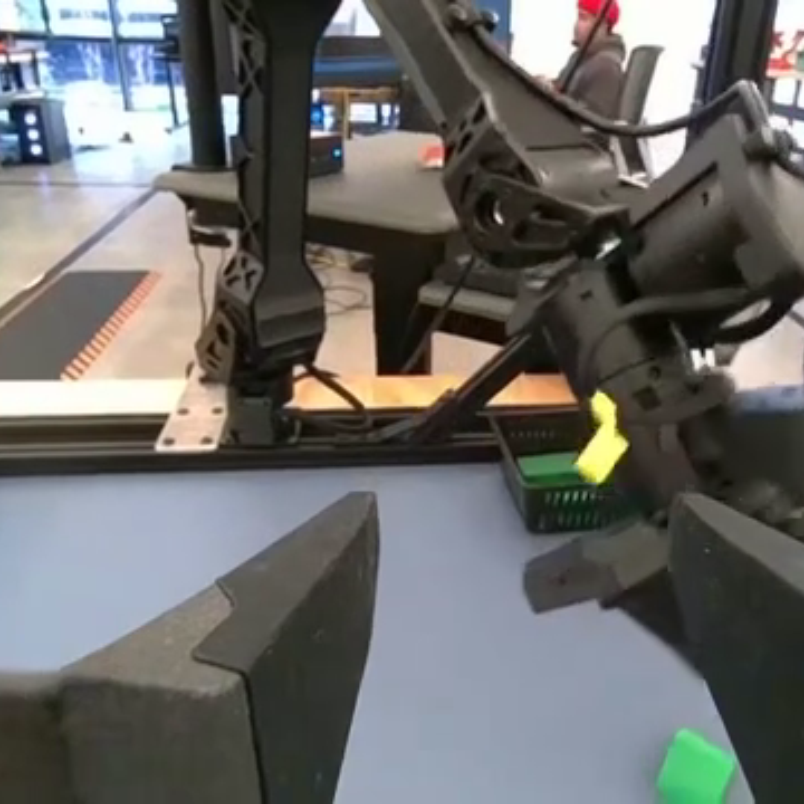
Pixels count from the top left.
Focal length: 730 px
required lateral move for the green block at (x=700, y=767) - right
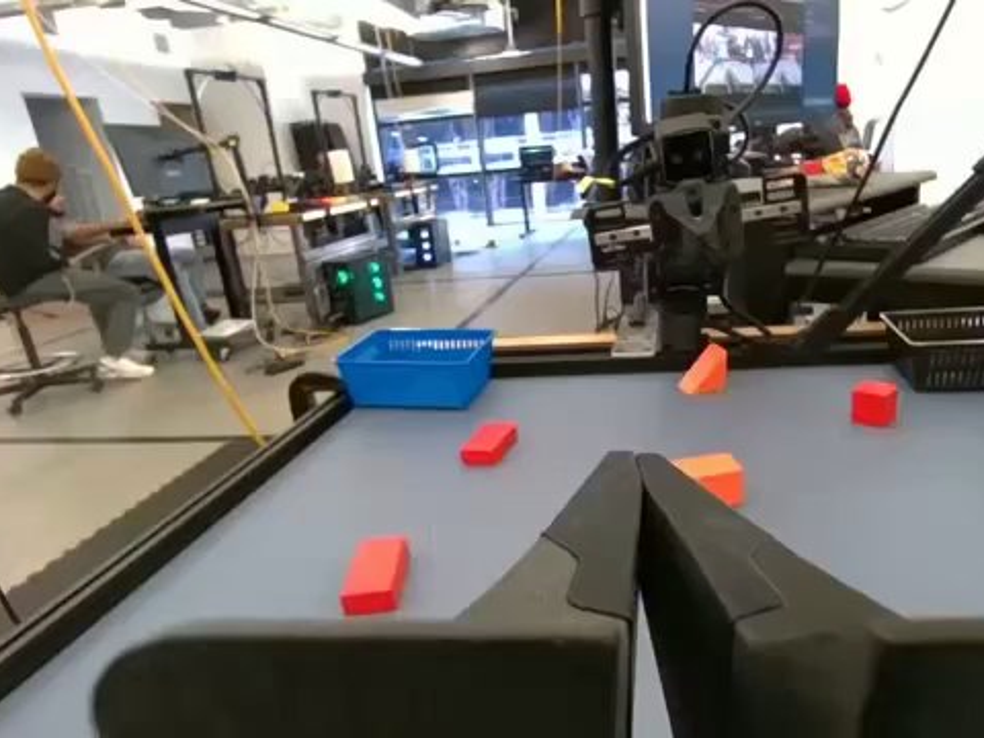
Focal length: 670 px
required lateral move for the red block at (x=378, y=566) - left
